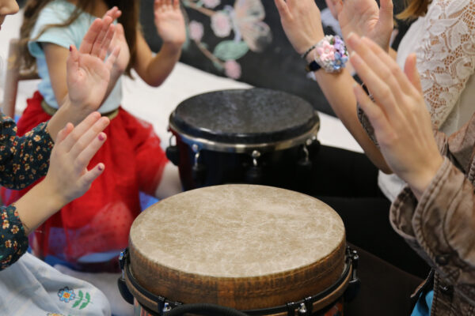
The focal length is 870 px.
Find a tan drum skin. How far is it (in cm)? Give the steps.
Location: (237, 246)
Edge pixels: (129, 250), (344, 245)
Span in the image = sqrt((344 - 129)^2 + (250 - 245)^2) = 215 px
Actual span: about 28.7 cm
Distance = focal length * actual span / span in the image = 870 * 28.7 / 215 = 116.1 cm
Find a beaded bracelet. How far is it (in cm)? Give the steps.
Location: (329, 54)
Edge pixels: (306, 54), (347, 51)
Span in the image = sqrt((347 - 306)^2 + (54 - 51)^2) = 41 px
Actual span: about 6.8 cm
Distance = focal length * actual span / span in the image = 870 * 6.8 / 41 = 144.3 cm
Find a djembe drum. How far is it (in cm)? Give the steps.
Location: (245, 139)
Edge pixels: (170, 139), (316, 139)
Span in the image = 316 - 170 = 146 px
Actual span: about 26.1 cm
Distance = focal length * actual span / span in the image = 870 * 26.1 / 146 = 155.5 cm
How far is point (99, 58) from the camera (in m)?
1.39
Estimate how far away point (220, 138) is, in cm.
151.1
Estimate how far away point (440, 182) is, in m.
1.03
